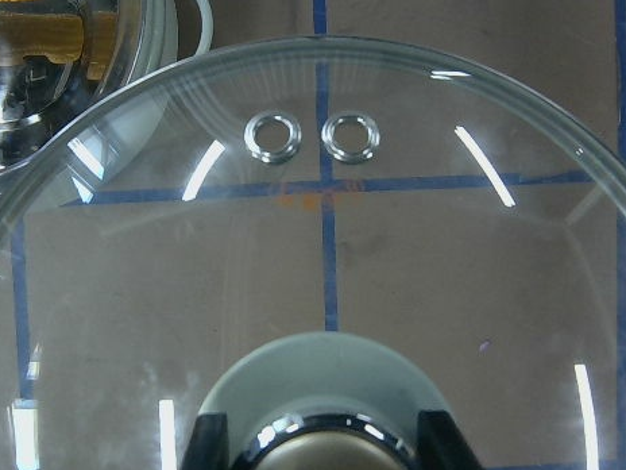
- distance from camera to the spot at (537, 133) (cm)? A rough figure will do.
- 21 cm
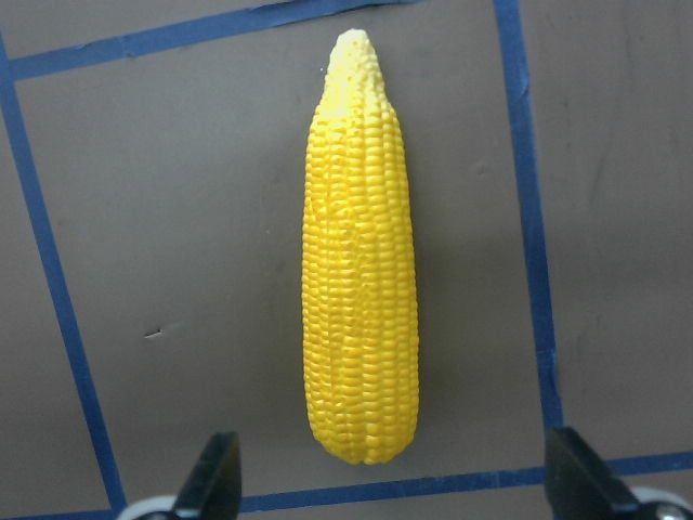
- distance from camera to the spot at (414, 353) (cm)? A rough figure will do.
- 22 cm
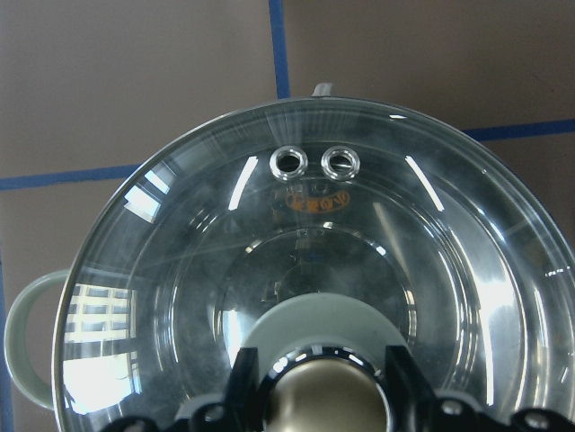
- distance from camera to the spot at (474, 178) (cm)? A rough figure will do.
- 19 cm
